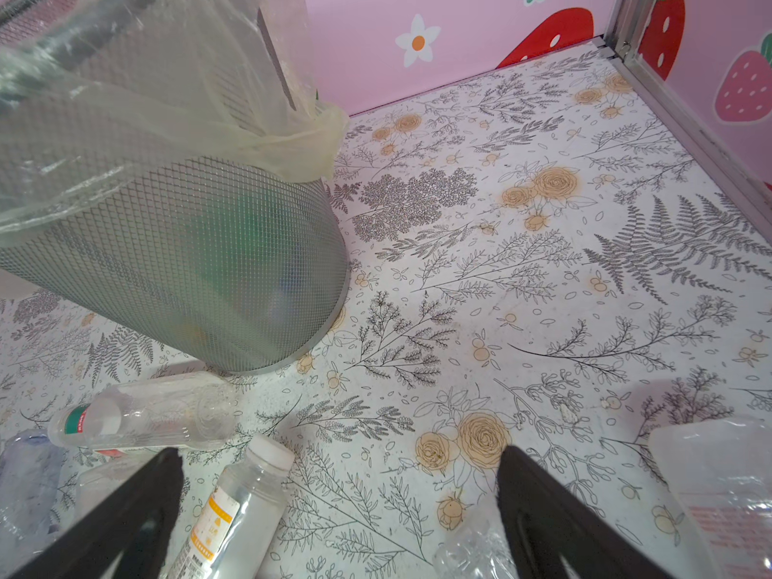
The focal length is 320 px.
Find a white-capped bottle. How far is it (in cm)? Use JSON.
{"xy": [244, 494], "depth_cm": 24.5}
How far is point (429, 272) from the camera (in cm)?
35.1
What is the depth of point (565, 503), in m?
0.071
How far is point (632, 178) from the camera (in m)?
0.331
